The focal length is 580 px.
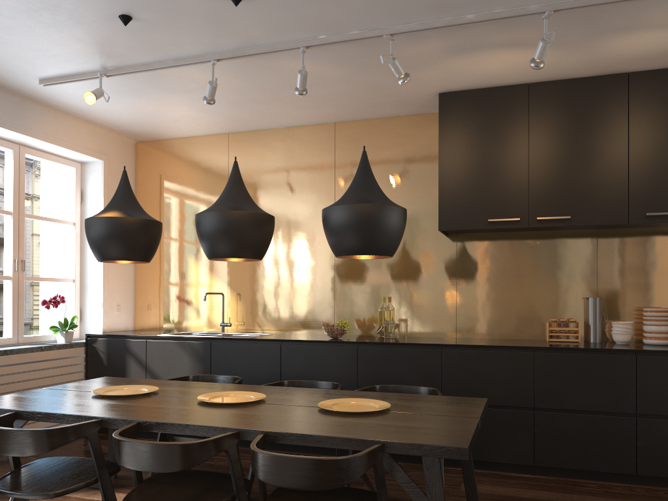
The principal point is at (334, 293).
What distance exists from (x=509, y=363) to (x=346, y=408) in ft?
5.47

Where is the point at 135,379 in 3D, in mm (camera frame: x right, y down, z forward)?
(-1288, 558, 3739)

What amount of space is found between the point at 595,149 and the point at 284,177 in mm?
2626

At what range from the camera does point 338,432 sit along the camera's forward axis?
90.1 inches

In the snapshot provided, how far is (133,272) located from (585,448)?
4.37 m

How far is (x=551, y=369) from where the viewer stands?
3911 mm

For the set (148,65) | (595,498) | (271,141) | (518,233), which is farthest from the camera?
(271,141)

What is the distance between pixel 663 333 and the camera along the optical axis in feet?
13.3

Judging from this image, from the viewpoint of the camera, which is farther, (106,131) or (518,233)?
(106,131)

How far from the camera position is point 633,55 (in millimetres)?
3722

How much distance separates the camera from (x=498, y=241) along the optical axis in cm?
471

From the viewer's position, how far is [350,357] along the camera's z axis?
172 inches

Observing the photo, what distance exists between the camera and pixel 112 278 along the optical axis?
5523mm

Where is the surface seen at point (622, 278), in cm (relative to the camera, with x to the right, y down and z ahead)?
(221, -11, 441)

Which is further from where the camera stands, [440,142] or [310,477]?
[440,142]

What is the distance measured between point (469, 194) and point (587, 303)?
122 cm

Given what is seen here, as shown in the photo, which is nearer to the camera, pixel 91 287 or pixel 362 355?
pixel 362 355

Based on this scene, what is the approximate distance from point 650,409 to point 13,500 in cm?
370

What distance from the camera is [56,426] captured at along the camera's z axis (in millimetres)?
4860

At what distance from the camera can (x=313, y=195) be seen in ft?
17.1

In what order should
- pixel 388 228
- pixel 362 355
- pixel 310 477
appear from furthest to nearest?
pixel 362 355, pixel 388 228, pixel 310 477

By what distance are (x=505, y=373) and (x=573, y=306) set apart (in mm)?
970

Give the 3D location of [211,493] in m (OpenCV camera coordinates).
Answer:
(-0.51, 0.83, 2.40)
